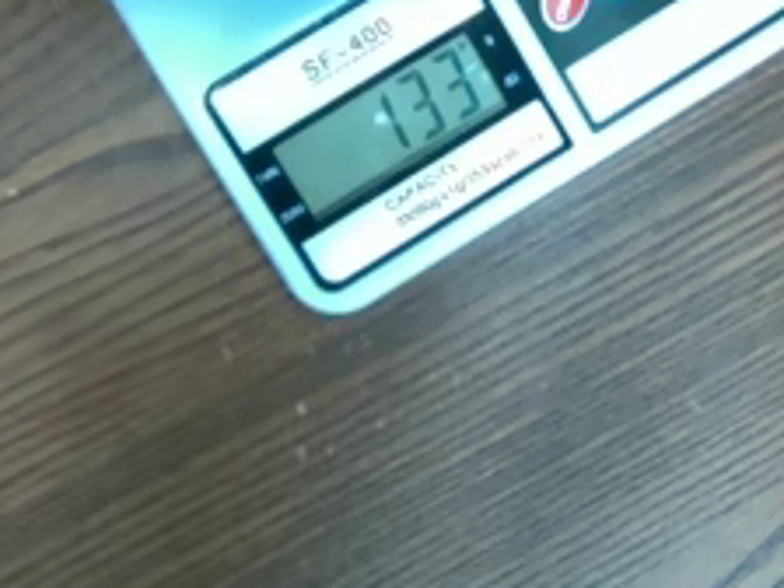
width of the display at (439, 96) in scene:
0.02 m
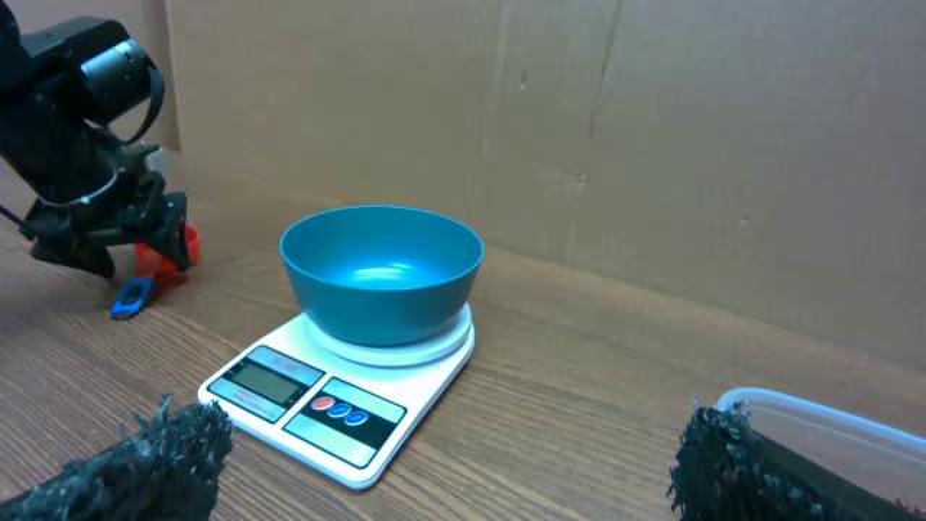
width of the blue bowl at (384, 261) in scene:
0.14 m
